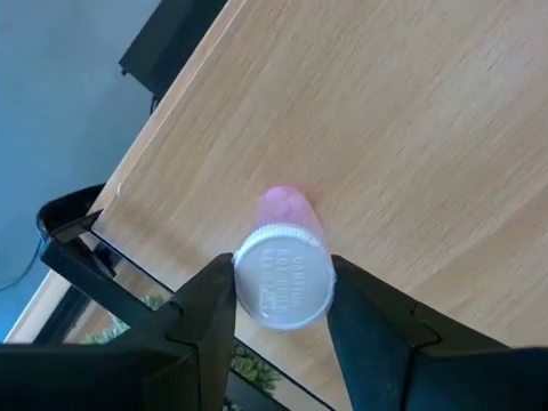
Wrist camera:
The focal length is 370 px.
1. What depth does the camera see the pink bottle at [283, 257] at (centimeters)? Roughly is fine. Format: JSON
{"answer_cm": 9}
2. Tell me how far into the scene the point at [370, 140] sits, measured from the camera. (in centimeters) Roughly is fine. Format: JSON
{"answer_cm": 14}
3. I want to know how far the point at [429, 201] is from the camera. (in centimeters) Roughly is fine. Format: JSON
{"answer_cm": 15}
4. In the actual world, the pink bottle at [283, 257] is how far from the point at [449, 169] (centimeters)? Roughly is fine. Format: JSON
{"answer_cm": 9}
